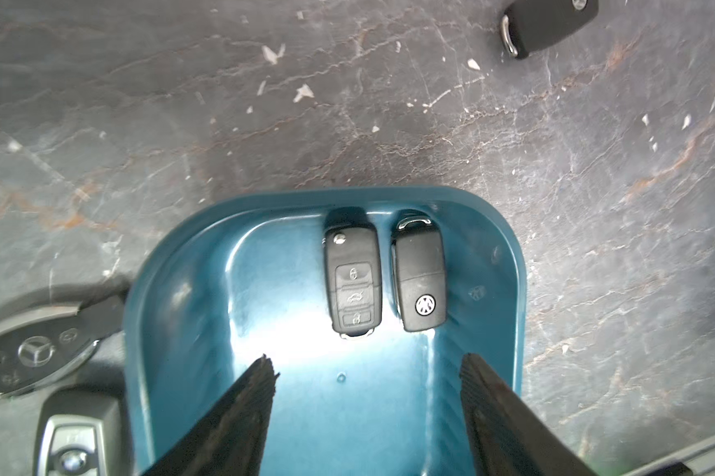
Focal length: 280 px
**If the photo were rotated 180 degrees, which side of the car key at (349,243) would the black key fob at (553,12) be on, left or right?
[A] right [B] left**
B

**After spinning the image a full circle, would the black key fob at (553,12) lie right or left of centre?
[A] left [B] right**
B

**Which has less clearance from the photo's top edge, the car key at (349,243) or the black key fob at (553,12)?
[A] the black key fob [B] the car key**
A

